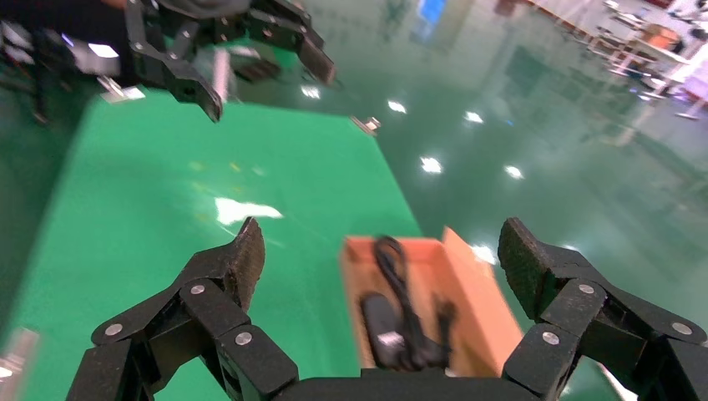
Query: Locate any box and estimate the distance from the camera (inches).
Result: column 475, row 294, 23.3 in
